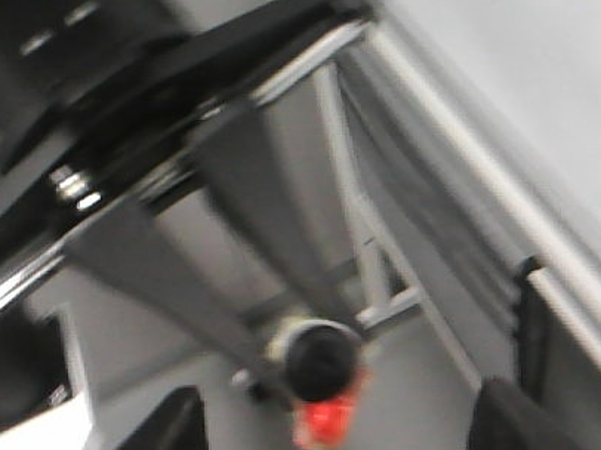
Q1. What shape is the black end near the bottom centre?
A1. It is round.

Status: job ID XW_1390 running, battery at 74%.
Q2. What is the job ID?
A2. XW_1390

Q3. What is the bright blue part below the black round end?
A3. The bright part below the black round end is red-orange, not blue.

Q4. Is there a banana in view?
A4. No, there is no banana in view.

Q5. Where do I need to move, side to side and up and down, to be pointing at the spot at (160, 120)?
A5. 4.7 cm to the left and 3.4 cm up.

